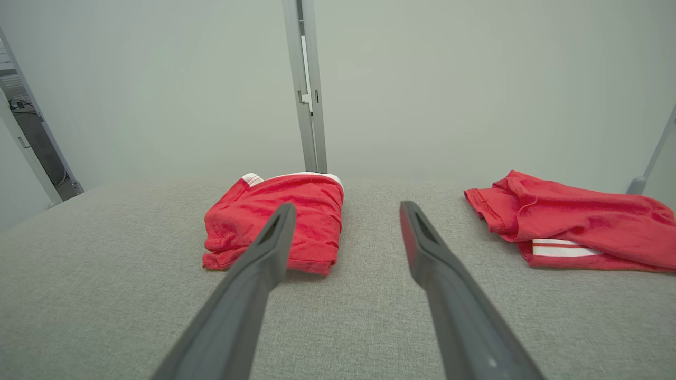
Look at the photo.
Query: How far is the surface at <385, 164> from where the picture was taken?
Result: 820 mm.
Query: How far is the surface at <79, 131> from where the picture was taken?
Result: 946 mm.
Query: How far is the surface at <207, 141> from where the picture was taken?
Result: 883 mm.
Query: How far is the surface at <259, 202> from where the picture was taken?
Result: 323 mm.
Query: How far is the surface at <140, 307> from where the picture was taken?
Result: 261 mm.
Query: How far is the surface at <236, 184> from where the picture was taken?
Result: 383 mm.
